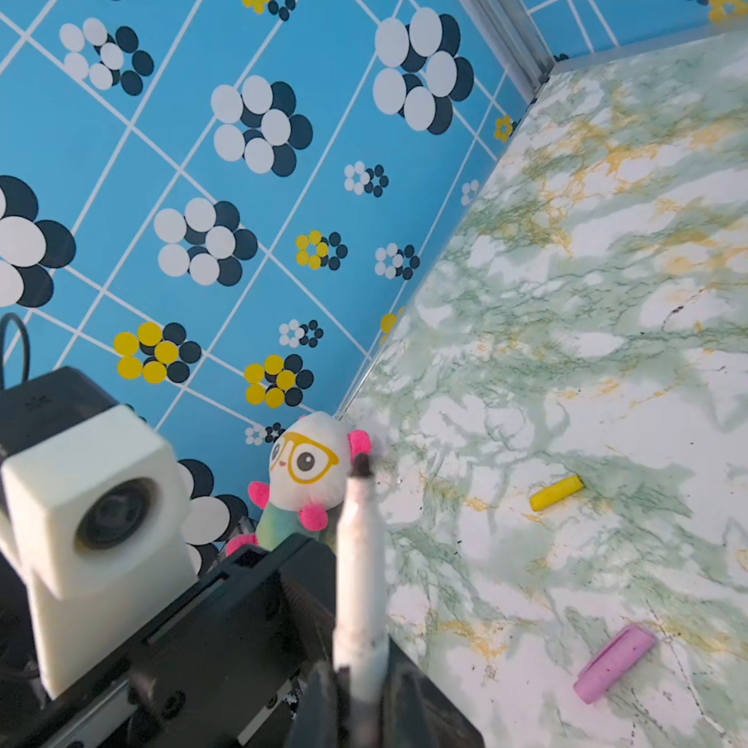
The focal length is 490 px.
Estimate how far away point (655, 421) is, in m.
0.348
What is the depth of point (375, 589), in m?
0.088
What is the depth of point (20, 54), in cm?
44.1
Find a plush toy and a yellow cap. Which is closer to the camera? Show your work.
Plush toy: pixel (305, 470), depth ~ 52.5 cm
Yellow cap: pixel (556, 492), depth ~ 37.1 cm
Compare the depths: 37.1 < 52.5
Answer: yellow cap
